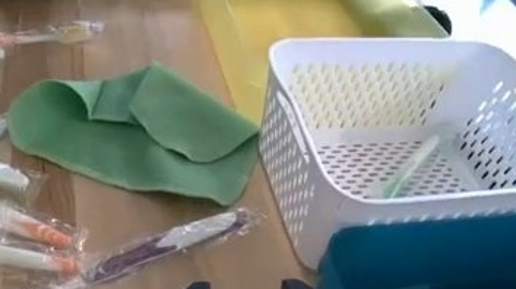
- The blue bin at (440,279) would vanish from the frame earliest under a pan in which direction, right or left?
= left
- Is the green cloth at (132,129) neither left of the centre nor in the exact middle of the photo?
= no
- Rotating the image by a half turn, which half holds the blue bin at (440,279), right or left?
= left
